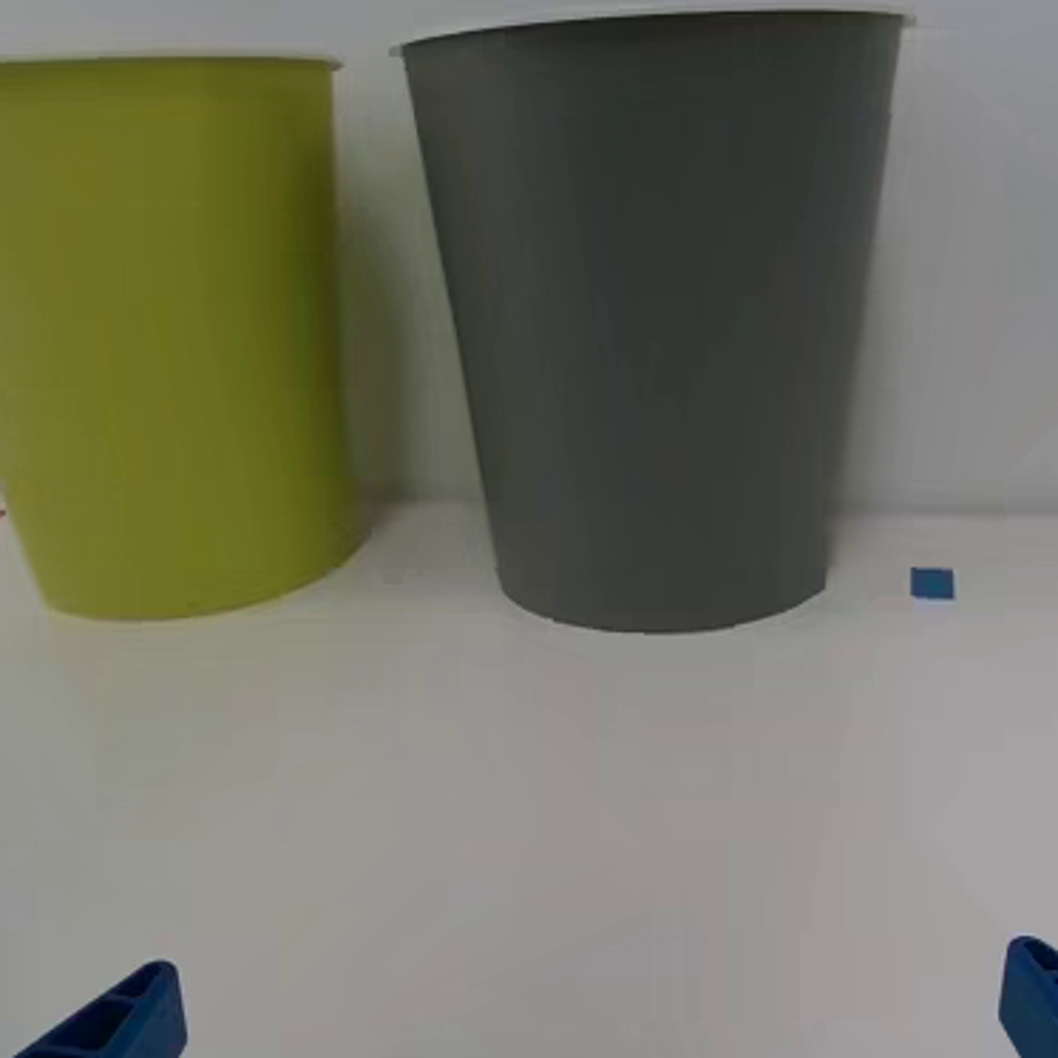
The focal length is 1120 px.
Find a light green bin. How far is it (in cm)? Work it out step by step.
Pixel: (160, 319)
Opposite edges: (119, 58), (149, 619)
Span in pixels = √((149 - 119)² + (619 - 58)²) = 562 px
Real span ≈ 22.7 cm
Distance from the camera = focal length × real span / span in pixels = 1120 × 22.7 / 562 = 45.2 cm
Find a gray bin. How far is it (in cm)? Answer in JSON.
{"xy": [656, 319], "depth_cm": 40.3}
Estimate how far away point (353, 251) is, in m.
0.598
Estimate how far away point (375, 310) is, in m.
0.612
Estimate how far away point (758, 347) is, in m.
0.413
